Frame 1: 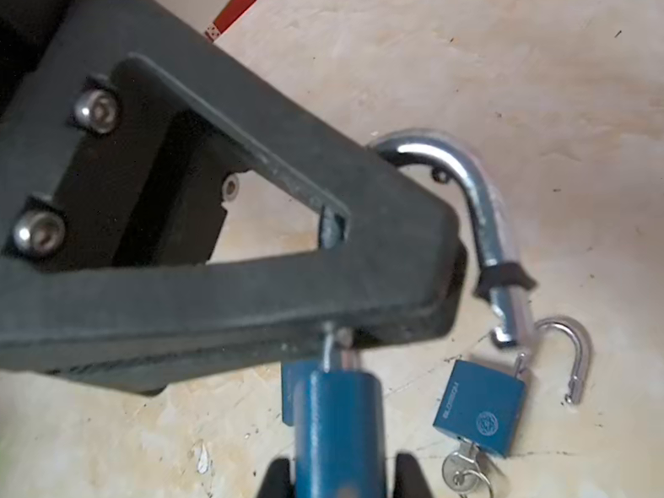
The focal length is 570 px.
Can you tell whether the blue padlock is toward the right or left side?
right
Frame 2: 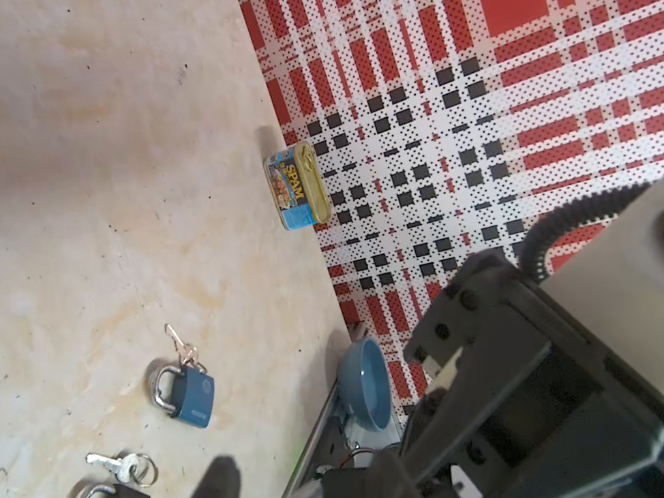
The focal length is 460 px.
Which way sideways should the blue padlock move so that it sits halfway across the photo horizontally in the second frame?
right
